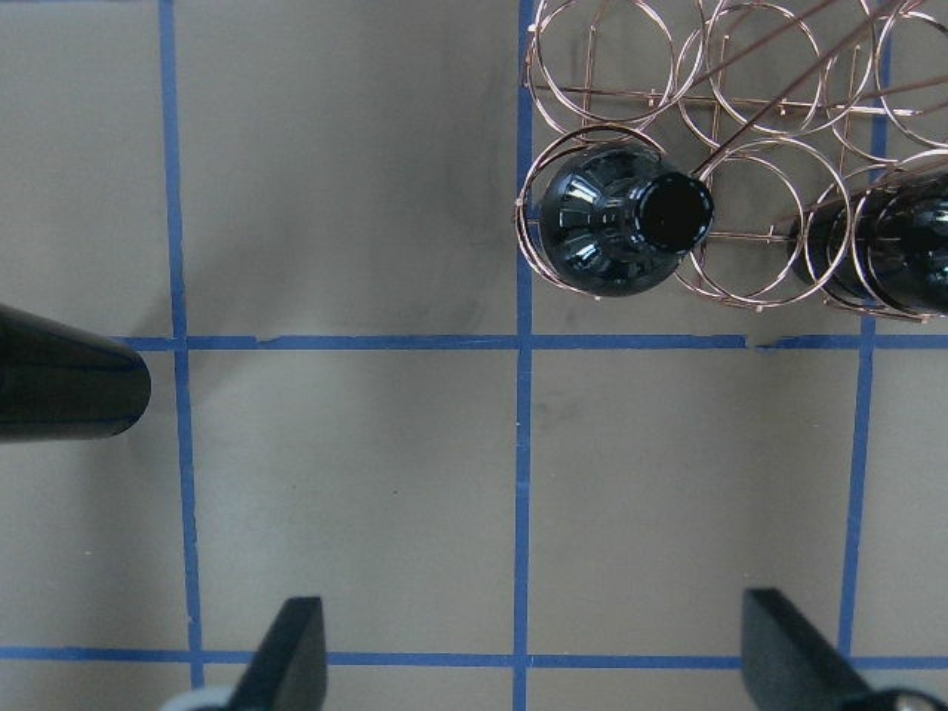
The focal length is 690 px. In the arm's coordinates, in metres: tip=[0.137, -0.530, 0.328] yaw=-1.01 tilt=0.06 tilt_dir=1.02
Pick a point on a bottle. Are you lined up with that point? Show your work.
Bottle: pixel (624, 215)
Going straight down, the gripper lands at: (507, 408)
Gap right in the image ≈ 0.038 m
Gap up in the image ≈ 0.099 m
Image right, in the arm's axes = (cos(yaw), sin(yaw)) = (cos(-1.01), sin(-1.01)) = (0.532, -0.847)
Image up, in the arm's axes = (-sin(yaw), cos(yaw)) = (0.847, 0.532)
Move = gap right · image right + gap up · image up = 0.038 · (0.532, -0.847) + 0.099 · (0.847, 0.532) = (0.104, 0.020) m
Target = tip + move = (0.137, -0.530) + (0.104, 0.020) = (0.241, -0.510) m
Length of the move = √(0.104² + 0.020²) = 0.106 m
Lined up (within 0.02 m)? 0.106 ≥ 0.02, so no
